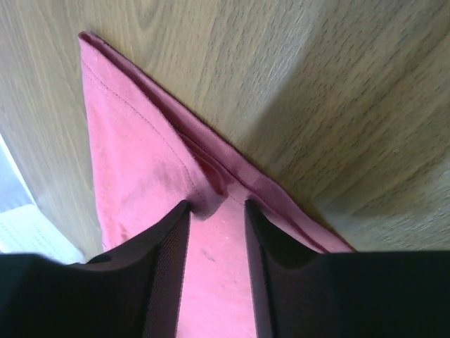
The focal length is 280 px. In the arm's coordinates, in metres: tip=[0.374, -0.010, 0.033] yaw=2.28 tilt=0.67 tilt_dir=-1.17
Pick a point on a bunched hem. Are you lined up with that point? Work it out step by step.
Bunched hem: at (205, 200)
Going straight down, the gripper lands at: (219, 204)
Gap right in the image ≈ -0.008 m
Gap up in the image ≈ 0.000 m
Image right, in the arm's axes = (cos(yaw), sin(yaw)) = (cos(2.28), sin(2.28)) = (-0.651, 0.759)
Image up, in the arm's axes = (-sin(yaw), cos(yaw)) = (-0.759, -0.651)
Move = gap right × image right + gap up × image up = -0.008 × (-0.651, 0.759) + 0.000 × (-0.759, -0.651) = (0.005, -0.006) m
New position = tip + move = (0.374, -0.010) + (0.005, -0.006) = (0.379, -0.016) m
Distance to move = √(0.005² + (-0.006)²) = 0.008 m
Lined up (within 0.02 m)? 0.008 < 0.02, so yes
